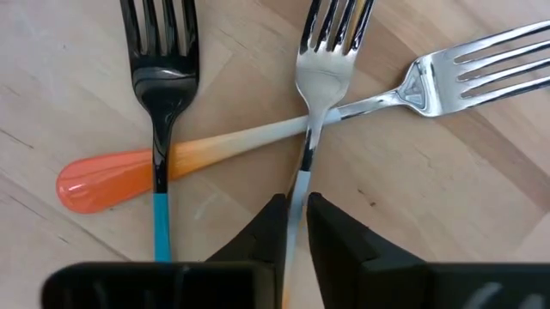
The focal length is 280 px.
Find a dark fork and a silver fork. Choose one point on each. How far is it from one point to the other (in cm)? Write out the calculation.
Dark fork: pixel (165, 71), depth ≈ 10.4 cm
Silver fork: pixel (432, 90), depth ≈ 11.4 cm
Offset across the image ≈ 10.6 cm
Depth offset = 11.4 - 10.4 = 1.0 cm
Distance = sqrt(offset across the image^2 + depth offset^2) = sqrt(10.6^2 + 1.0^2) = 10.6 cm
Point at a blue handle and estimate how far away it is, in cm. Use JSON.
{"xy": [161, 248], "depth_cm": 11.0}
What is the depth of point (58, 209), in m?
0.11
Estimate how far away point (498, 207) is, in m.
0.12
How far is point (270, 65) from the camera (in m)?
0.11
